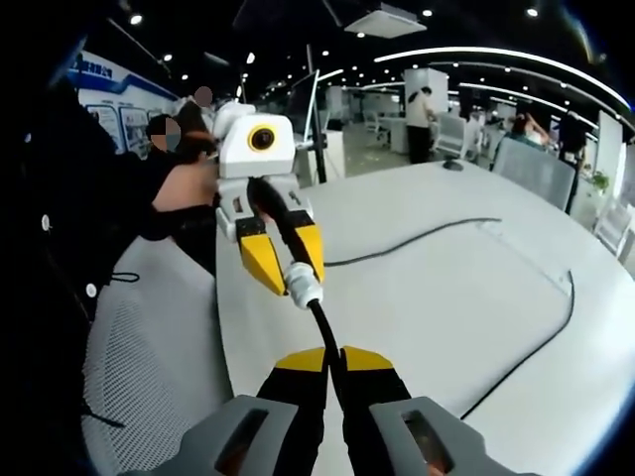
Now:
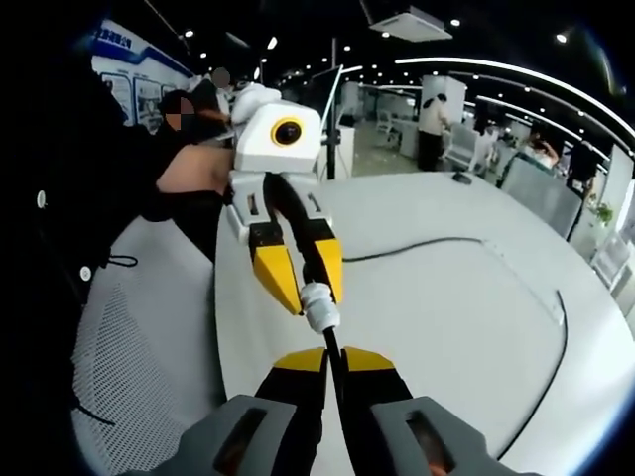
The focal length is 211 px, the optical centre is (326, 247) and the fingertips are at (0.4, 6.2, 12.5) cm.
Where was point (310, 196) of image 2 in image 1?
[291, 194]
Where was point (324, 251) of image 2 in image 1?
[305, 236]
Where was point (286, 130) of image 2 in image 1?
[261, 137]
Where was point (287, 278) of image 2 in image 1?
[271, 262]
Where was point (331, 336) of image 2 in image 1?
[322, 324]
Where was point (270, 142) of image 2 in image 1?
[248, 149]
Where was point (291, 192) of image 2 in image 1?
[272, 191]
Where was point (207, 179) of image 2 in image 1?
[199, 194]
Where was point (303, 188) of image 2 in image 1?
[283, 187]
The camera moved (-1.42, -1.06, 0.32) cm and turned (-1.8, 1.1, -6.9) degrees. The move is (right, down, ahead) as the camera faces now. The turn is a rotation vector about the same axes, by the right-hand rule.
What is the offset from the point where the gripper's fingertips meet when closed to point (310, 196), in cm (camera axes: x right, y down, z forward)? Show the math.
Same point in image 1: (291, 194)
Lens distortion: small
With the camera's turn undone = (291, 194) rotated by (1.8, -1.1, 6.9) degrees = (294, 183)
Disparity in x = 294 − 310 = -16 px
Pixels from centre = 294 − 326 = -32 px
Depth = (focal length × move right − pixels from centre × move ahead) / disparity = (211 × (-1.42) − (-32) × 0.32) / (-16) = (-299.62 − (-10.24)) / (-16) = -289.38 / (-16) = 18.1 cm
Right of the camera = (x − centre x) × depth / focal length = (310 − 326) × 18.1 / 211 = -1.4 cm
Down from the camera = (y − centre y) × depth / focal length = (196 − 247) × 18.1 / 211 = -4.4 cm
Offset = (right, down, depth) − fingertips = (-1.4, -4.4, 18.1) − (0.4, 6.2, 12.5) = (-1.8, -10.6, 5.6) cm
Between the fingers? no
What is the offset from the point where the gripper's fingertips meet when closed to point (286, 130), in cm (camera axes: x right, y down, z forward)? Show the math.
Same point in image 1: (261, 137)
Lens distortion: too large to triangulate
Depth ≈ 16.6 cm
Right of the camera ≈ -3.6 cm
Down from the camera ≈ -10.5 cm
Offset = (right, down, depth) − fingertips = (-3.6, -10.5, 16.6) − (0.4, 6.2, 12.5) = (-4.0, -16.7, 4.1) cm
Between the fingers? no
